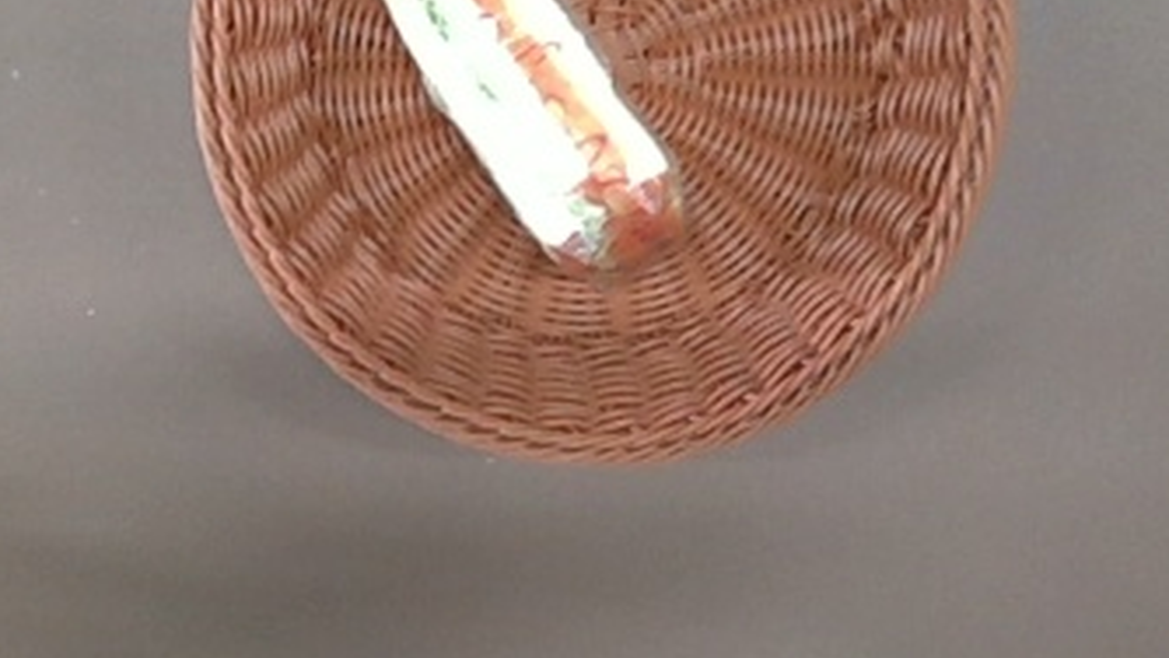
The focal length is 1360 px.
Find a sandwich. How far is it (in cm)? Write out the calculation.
Location: (523, 78)
Opposite edges: (458, 130), (586, 38)
Apparent size = sqrt((586 - 458)**2 + (130 - 38)**2) = 158 px
Real size ~ 5.2 cm
Distance from the camera = focal length * real size / apparent size = 1360 * 5.2 / 158 = 44.8 cm
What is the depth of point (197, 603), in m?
0.61
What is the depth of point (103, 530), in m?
0.60
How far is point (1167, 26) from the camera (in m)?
0.53
